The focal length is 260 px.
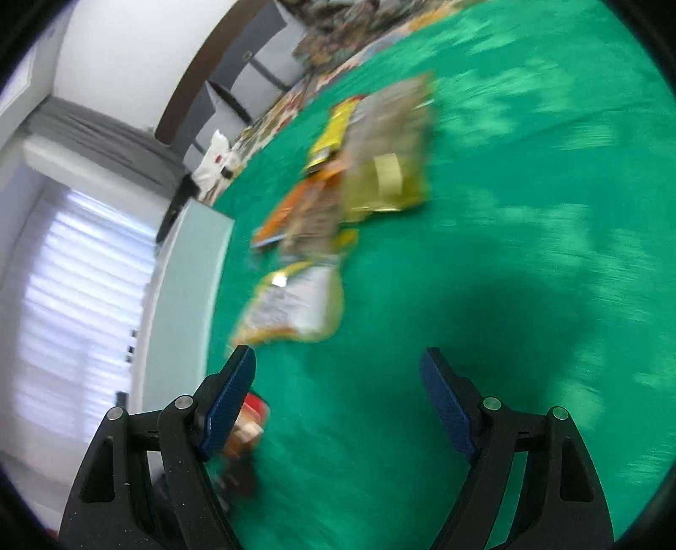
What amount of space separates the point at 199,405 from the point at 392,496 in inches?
4.83

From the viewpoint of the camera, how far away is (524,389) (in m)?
0.089

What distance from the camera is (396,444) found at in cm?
12.4

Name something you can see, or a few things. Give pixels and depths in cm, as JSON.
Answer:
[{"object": "yellow packet", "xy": [295, 309], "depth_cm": 18.3}, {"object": "red packet", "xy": [249, 427], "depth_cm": 21.4}]

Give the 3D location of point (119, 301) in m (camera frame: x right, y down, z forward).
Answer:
(-2.446, 0.241, 2.207)

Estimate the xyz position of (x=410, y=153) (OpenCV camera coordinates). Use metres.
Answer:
(0.049, -0.081, 0.148)

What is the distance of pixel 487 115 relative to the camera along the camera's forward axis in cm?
14.5

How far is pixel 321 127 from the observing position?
0.339 metres

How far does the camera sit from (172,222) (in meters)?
1.494

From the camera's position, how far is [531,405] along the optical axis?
84 mm

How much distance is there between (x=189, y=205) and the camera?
40.2 cm

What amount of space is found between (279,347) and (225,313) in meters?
0.162

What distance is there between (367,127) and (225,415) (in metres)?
0.175

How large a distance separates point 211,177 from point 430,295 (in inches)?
59.46

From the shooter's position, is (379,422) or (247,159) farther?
(247,159)

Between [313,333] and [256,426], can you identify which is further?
[256,426]

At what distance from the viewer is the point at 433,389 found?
0.096 m

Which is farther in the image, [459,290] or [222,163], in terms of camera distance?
[222,163]
